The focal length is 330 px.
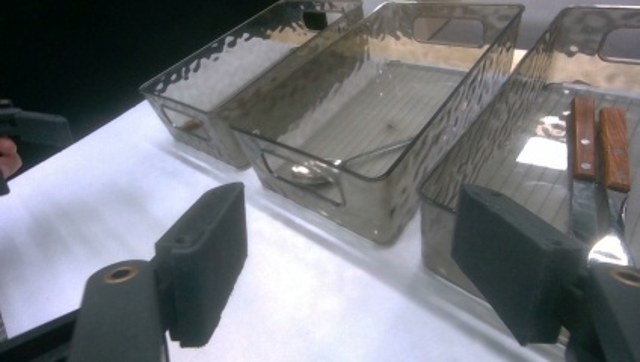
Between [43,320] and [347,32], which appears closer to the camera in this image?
[43,320]

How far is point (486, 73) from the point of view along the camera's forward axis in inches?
11.11

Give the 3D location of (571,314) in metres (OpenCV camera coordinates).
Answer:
(0.051, 0.027, 0.065)

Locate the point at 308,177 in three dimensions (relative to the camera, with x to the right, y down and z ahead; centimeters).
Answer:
(-1.0, -0.3, 30.5)

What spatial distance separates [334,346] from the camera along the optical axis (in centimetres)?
21.1

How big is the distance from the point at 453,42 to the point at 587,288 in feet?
1.238

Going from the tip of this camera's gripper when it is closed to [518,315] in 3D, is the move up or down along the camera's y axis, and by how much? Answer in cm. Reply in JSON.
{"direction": "down", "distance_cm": 2.4}

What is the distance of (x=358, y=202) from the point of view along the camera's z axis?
0.749 ft

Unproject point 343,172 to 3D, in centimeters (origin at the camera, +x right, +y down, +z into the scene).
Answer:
(1.5, -0.5, 21.0)

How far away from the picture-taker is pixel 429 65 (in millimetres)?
413

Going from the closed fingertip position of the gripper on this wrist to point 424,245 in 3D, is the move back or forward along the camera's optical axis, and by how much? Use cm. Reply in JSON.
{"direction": "forward", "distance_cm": 10.2}

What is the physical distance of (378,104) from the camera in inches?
14.96

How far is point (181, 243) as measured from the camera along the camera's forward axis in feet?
0.215

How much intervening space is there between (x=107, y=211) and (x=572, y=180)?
441 millimetres

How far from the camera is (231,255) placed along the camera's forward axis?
82 millimetres

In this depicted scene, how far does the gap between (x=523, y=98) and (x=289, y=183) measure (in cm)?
21.3

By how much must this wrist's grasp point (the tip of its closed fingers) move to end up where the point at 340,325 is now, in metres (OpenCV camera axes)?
(0.005, 0.090, 0.107)

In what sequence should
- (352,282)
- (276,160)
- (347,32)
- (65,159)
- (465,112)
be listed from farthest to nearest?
1. (65,159)
2. (347,32)
3. (276,160)
4. (465,112)
5. (352,282)

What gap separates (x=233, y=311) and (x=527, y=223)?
22.1 centimetres

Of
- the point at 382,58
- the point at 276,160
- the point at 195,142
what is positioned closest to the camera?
the point at 276,160

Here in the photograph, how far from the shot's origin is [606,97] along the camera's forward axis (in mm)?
306

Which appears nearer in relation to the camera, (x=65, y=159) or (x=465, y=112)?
(x=465, y=112)

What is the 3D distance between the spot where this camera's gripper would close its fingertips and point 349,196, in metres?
0.118

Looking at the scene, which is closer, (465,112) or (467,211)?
(467,211)

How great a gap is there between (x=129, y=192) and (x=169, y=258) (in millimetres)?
369

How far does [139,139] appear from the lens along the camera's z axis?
0.457 meters

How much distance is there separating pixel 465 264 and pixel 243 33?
1.534 ft
